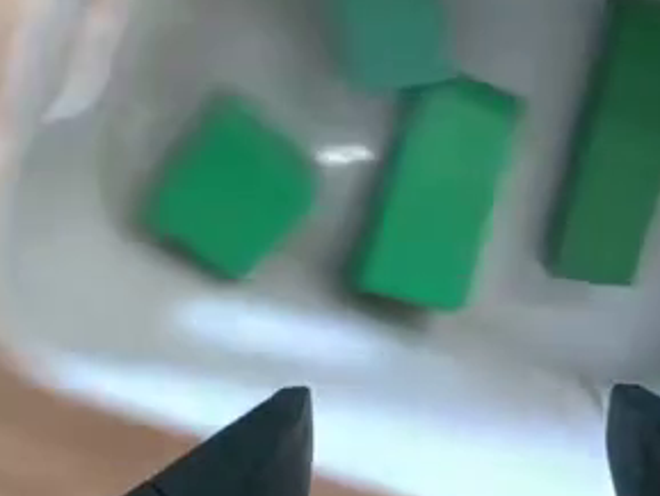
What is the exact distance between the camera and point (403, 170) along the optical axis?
0.19 meters

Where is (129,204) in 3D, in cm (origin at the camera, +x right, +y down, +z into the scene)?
(-5.3, -1.1, 20.7)

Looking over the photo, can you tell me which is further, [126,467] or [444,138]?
[126,467]

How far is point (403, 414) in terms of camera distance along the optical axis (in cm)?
17.0

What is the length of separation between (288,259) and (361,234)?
0.071ft

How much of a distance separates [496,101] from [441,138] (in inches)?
0.66

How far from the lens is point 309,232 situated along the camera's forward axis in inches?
8.28

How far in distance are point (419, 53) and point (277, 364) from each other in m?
0.08

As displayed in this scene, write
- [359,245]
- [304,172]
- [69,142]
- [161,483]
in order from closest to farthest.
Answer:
[161,483]
[69,142]
[304,172]
[359,245]

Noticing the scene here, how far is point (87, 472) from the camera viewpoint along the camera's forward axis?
24.9 centimetres

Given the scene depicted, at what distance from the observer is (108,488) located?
0.25 metres

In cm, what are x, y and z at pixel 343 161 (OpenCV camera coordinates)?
(0.4, -2.3, 20.5)

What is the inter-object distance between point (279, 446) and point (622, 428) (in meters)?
0.05

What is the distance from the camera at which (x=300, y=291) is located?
20.3cm

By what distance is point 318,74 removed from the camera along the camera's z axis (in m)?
0.20

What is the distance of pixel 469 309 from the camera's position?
0.728 ft

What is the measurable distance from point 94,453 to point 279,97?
13.3 cm

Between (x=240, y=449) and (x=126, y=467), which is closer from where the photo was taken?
(x=240, y=449)

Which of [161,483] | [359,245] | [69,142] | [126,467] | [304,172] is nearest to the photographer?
[161,483]

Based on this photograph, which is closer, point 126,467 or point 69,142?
point 69,142

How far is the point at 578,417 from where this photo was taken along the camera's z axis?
0.669 feet

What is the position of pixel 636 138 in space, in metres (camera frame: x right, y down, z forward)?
(0.081, -0.029, 0.190)

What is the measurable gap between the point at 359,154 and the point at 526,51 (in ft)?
0.17
